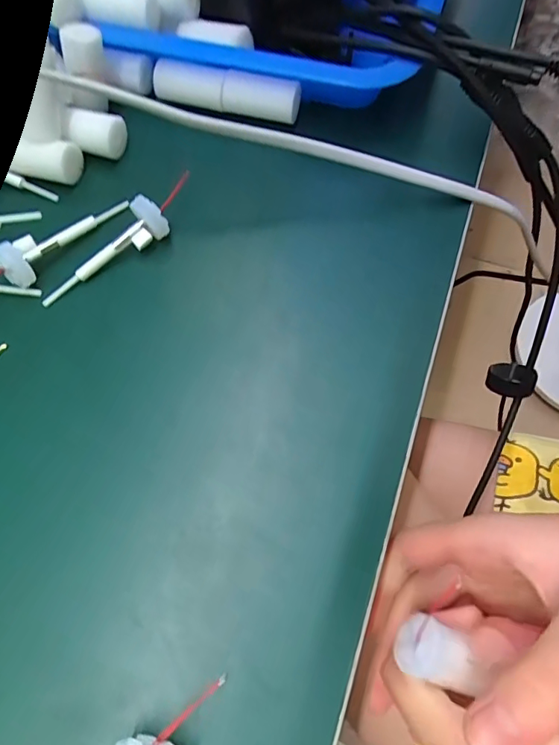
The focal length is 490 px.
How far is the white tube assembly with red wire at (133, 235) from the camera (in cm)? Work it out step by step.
Opposite edges: (42, 305), (189, 172)
Real size ≈ 9.3 cm
Size in the image = √((189 - 42)² + (305 - 172)²) = 198 px
Distance = focal length × real size / size in the image = 490 × 9.3 / 198 = 23.0 cm
